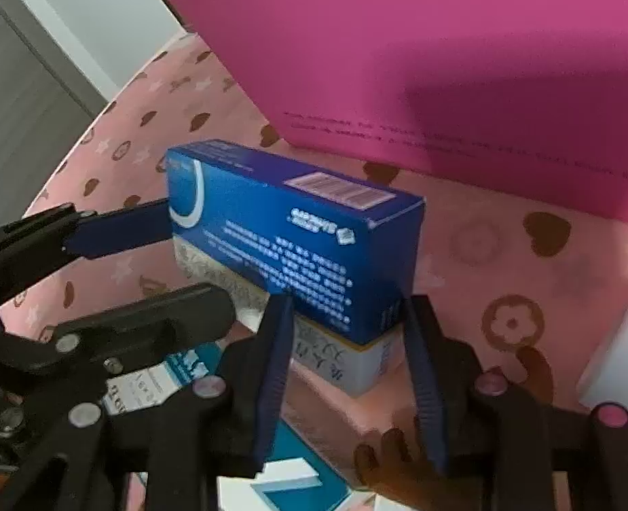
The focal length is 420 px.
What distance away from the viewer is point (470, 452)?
6.7 centimetres

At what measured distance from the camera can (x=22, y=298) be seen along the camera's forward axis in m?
0.281

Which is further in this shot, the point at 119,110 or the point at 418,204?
the point at 119,110

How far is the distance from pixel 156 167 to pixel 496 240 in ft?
0.745

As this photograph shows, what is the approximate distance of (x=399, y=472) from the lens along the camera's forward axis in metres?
0.106

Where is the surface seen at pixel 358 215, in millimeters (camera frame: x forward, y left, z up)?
(99, -11, 10)

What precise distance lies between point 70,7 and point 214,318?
1228mm

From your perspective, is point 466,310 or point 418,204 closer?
point 418,204

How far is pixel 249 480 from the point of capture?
121mm

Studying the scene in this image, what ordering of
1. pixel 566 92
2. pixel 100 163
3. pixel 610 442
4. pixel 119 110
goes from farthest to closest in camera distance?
pixel 119 110 > pixel 100 163 > pixel 566 92 > pixel 610 442

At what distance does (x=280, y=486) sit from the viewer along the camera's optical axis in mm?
116

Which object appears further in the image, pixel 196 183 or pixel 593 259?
pixel 196 183

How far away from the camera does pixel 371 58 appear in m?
0.117

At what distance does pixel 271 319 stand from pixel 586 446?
8.0 cm

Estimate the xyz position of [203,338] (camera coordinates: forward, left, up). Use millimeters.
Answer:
(118, 32, -25)

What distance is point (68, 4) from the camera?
0.868 metres

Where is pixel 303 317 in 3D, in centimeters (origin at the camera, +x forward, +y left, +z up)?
(12.6, 0.3, -1.9)

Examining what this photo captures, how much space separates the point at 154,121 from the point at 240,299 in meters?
0.231

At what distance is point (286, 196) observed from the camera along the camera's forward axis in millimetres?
114

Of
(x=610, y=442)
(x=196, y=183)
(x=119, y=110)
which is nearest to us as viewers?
(x=610, y=442)

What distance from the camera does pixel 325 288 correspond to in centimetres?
11.4

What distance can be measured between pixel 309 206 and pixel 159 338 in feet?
0.176
